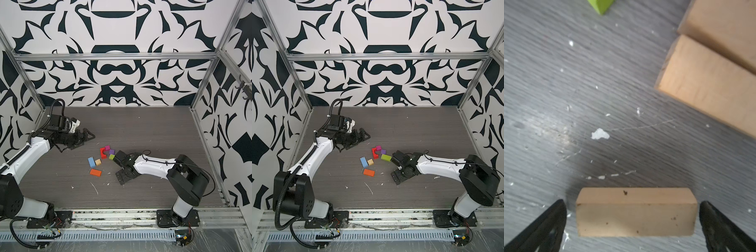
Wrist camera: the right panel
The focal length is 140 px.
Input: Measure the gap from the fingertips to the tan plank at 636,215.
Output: 0.3 inches.
